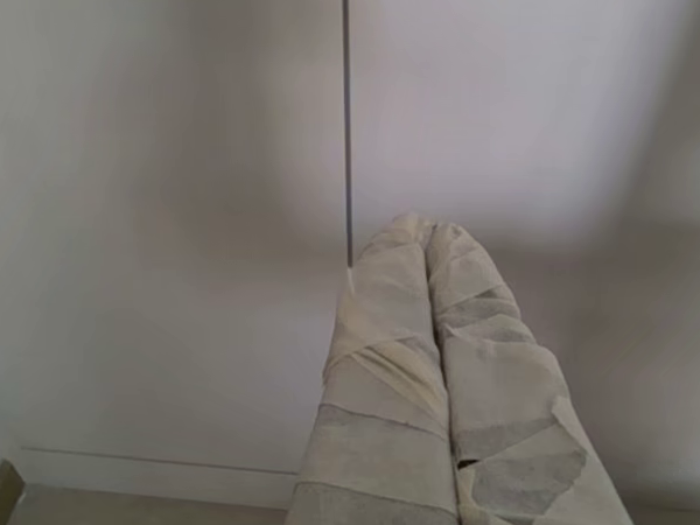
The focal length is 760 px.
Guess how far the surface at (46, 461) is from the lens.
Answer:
108.8 cm
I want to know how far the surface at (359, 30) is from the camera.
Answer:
56.7 cm
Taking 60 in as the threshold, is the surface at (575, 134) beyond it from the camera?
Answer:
no
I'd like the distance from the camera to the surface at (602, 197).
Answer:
65.1 cm
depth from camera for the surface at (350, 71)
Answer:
59.1 cm
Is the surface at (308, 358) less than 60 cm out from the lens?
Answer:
no
